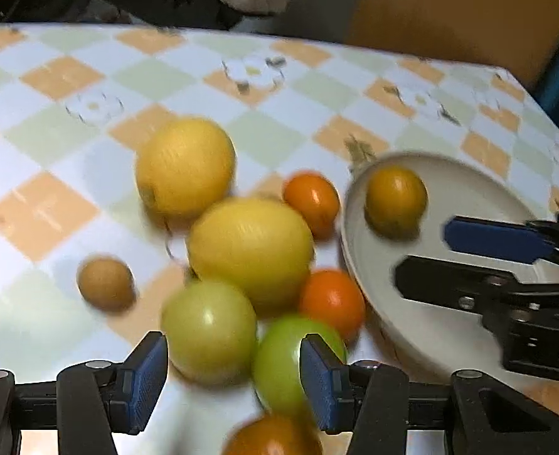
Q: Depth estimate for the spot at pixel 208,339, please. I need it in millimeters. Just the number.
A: 201
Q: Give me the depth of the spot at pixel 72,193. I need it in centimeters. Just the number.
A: 27.6
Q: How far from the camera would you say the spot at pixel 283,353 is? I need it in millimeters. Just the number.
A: 205
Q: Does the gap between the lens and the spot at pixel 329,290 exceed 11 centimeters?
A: Yes
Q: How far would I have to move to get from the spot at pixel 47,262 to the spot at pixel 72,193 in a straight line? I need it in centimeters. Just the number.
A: 5.4
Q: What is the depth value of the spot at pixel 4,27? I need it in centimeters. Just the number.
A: 38.4
